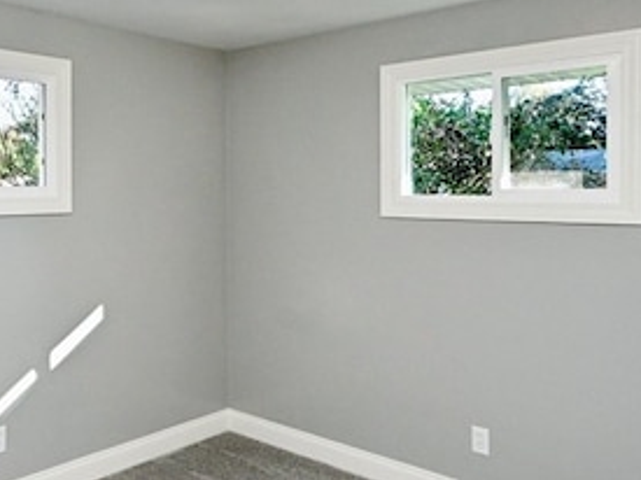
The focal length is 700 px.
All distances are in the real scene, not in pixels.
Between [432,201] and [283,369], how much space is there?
1354 millimetres

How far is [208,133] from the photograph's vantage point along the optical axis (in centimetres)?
423

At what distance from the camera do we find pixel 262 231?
4248 millimetres

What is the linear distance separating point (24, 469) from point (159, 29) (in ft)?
7.77

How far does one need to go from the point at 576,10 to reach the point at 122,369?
2.78 meters

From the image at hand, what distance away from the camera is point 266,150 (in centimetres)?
420

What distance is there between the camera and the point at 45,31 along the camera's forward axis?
324 centimetres

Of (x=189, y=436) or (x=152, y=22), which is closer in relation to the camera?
(x=152, y=22)

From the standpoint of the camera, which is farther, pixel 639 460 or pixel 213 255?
pixel 213 255

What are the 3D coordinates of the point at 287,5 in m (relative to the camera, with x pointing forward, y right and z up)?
(3.32, -0.17, 1.10)

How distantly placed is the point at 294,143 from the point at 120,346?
4.97ft

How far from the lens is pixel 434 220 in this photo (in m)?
3.64

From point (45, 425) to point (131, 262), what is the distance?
979mm

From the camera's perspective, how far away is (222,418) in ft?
14.5

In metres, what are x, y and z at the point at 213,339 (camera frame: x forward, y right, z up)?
(4.37, -0.69, -0.62)

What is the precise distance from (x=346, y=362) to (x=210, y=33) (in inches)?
76.9

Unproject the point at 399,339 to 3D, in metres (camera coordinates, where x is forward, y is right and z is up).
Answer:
(3.77, 0.38, -0.51)

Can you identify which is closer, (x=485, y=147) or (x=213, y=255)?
(x=485, y=147)

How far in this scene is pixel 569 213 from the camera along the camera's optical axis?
327cm

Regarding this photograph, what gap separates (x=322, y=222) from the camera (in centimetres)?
400

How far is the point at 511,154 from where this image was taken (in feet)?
11.5
